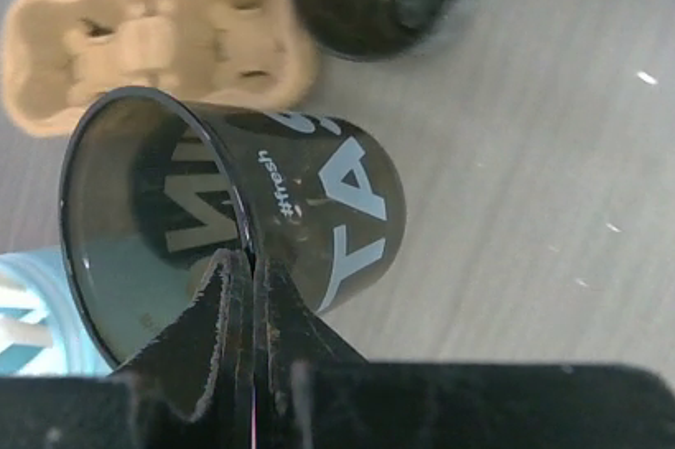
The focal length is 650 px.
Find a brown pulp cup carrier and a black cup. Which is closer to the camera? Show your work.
Brown pulp cup carrier: pixel (214, 32), depth ≈ 42.6 cm
Black cup: pixel (170, 180), depth ≈ 21.4 cm
Compare the depths: 21.4 < 42.6
Closer: black cup
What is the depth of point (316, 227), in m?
0.173
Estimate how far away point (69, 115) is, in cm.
42.2
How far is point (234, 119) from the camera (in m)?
0.170
